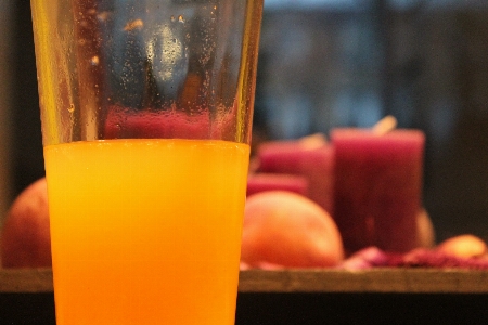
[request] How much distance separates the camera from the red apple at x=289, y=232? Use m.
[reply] In this image, the depth of the red apple at x=289, y=232 is roughly 0.689 m.
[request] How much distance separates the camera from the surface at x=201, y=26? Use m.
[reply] In this image, the depth of the surface at x=201, y=26 is roughly 0.517 m.
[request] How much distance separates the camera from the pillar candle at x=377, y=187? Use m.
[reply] In this image, the depth of the pillar candle at x=377, y=187 is roughly 0.806 m.
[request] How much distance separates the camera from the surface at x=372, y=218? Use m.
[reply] In this image, the depth of the surface at x=372, y=218 is roughly 0.802 m.
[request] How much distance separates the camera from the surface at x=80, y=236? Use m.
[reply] In this image, the depth of the surface at x=80, y=236 is roughly 0.518 m.
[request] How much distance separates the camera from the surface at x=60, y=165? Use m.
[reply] In this image, the depth of the surface at x=60, y=165 is roughly 0.527 m.
